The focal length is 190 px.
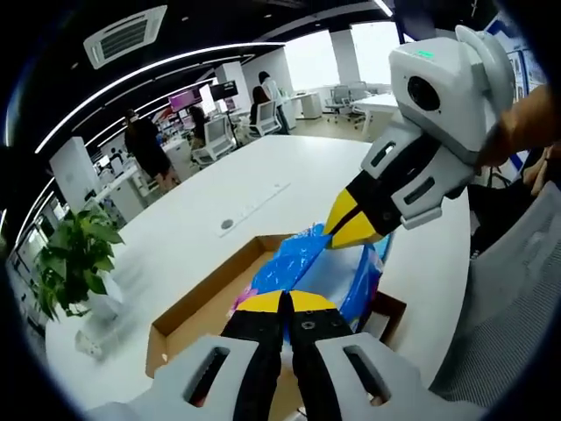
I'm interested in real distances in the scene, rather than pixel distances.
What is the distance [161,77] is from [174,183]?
374.1cm

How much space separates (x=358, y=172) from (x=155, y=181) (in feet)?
9.443

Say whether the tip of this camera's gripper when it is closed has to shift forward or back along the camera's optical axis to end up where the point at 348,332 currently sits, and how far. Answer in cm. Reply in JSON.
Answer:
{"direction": "back", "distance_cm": 6.5}

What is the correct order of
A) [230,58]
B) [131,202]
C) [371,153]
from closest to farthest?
[371,153]
[131,202]
[230,58]

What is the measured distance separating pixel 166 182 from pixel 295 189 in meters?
2.534

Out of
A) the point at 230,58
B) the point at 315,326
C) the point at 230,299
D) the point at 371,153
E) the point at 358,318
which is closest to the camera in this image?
the point at 315,326

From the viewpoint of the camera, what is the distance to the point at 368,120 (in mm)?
2192

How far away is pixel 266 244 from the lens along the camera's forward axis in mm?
370

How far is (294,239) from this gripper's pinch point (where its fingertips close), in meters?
0.046

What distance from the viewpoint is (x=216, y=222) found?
0.538m

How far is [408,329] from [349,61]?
214.06 inches

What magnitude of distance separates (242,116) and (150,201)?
2.585 metres

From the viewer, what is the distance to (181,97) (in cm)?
237.0

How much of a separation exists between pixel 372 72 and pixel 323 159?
182.14 inches

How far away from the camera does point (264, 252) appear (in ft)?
1.257

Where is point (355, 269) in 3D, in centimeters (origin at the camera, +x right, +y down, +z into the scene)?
(5.5, 4.9, 13.7)

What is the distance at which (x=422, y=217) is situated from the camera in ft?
0.318

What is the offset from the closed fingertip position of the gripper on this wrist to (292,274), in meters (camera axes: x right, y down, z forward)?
(0.006, -0.002, 0.006)

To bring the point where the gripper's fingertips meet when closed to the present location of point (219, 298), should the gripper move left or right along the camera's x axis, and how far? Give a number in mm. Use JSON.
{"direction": "left", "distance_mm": 124}

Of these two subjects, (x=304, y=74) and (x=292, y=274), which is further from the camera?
(x=304, y=74)

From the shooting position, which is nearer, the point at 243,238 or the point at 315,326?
the point at 315,326

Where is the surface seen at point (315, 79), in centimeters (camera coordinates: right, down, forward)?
(81.1, -376.4, 440.7)

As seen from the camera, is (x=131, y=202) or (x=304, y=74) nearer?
(x=131, y=202)

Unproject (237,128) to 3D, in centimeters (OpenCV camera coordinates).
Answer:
(-117.0, -190.8, 401.5)

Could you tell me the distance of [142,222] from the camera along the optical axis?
670 mm

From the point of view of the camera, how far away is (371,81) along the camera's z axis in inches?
139.35

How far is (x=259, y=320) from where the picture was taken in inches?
2.79
